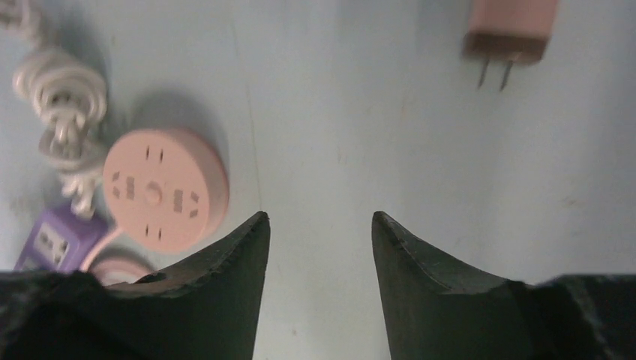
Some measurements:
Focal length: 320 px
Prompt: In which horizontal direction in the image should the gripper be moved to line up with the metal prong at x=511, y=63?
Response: right

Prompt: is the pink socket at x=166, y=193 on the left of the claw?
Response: yes

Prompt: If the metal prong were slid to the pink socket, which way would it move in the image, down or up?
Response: down

